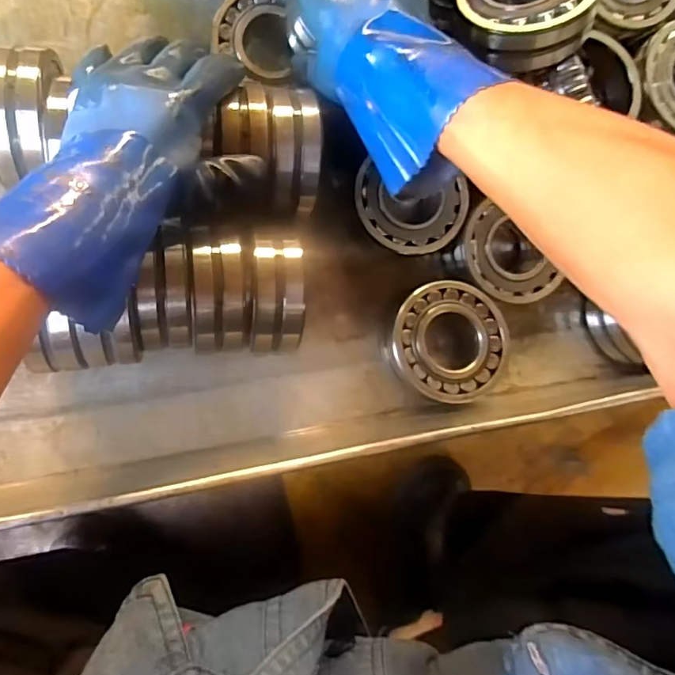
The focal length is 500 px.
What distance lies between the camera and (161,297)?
1.207 feet

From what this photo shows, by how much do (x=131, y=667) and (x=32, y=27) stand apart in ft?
1.704

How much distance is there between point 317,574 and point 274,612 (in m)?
0.415

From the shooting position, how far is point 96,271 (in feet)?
0.895

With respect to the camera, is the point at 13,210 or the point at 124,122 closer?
the point at 13,210

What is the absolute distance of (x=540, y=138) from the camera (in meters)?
0.287

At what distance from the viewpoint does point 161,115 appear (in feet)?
1.007

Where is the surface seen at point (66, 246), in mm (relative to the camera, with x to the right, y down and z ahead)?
(-153, -51, 260)

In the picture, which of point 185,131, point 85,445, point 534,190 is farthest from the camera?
point 85,445

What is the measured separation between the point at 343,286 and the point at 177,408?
207 mm

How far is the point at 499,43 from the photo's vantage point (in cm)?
47.8

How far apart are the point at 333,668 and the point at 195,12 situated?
559 mm

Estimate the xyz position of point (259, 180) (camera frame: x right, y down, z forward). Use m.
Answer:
(-0.063, -0.123, 0.376)

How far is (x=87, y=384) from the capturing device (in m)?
0.448

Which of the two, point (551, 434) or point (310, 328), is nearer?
point (310, 328)

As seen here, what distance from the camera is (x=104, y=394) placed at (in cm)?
45.3

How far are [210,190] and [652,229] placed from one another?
0.867 feet

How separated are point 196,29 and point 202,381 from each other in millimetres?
354

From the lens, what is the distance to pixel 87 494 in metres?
0.450

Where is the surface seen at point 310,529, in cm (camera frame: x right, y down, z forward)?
(-4.2, 24.0, 67.0)

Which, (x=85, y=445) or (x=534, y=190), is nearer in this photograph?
(x=534, y=190)

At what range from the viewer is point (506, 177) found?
301 millimetres

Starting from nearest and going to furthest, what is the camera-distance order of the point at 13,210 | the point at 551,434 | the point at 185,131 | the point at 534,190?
the point at 13,210, the point at 534,190, the point at 185,131, the point at 551,434
